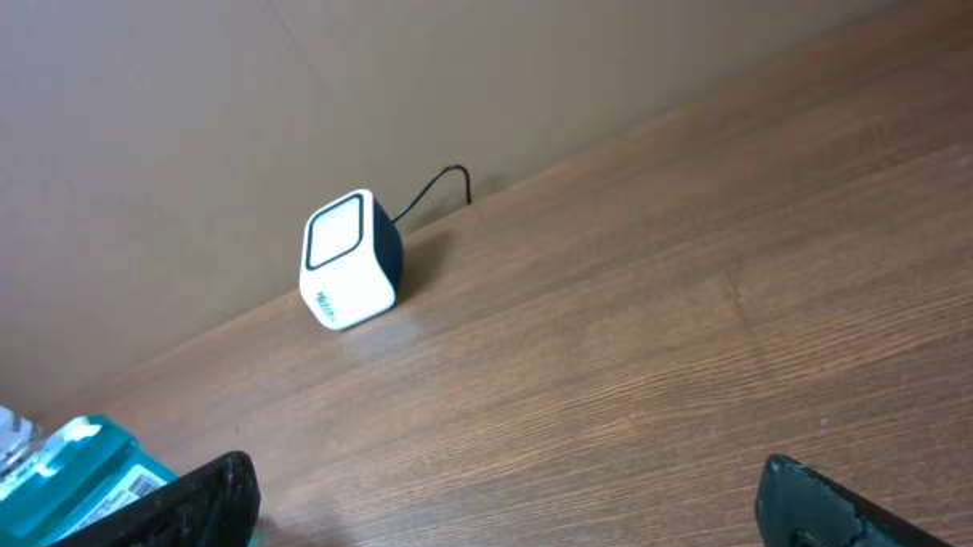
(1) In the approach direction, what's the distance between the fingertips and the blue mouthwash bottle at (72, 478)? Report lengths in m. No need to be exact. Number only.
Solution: 0.14
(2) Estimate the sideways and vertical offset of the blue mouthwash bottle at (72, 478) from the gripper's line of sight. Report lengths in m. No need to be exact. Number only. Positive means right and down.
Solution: (-0.24, 0.14)
